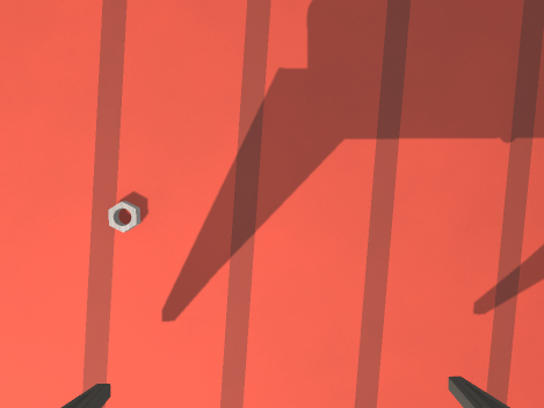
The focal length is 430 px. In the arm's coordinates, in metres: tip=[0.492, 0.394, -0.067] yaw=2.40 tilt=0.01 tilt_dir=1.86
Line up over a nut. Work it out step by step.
Nut: at (116, 220)
Spot straight below the gripper: (281, 353)
Offset right in the picture ≈ -0.058 m
Offset up in the picture ≈ 0.051 m
Picture right, in the arm's axes = (cos(yaw), sin(yaw)) = (cos(2.40), sin(2.40)) = (-0.737, 0.675)
Picture up, in the arm's axes = (-sin(yaw), cos(yaw)) = (-0.675, -0.737)
Move = offset right × picture right + offset up × picture up = -0.058 × (-0.737, 0.675) + 0.051 × (-0.675, -0.737) = (0.008, -0.077) m
Goal = tip + move = (0.492, 0.394) + (0.008, -0.077) = (0.500, 0.317) m
Distance to move = √(0.008² + (-0.077)²) = 0.077 m
Lined up before moving (within 0.02 m)? 0.077 ≥ 0.02, so no
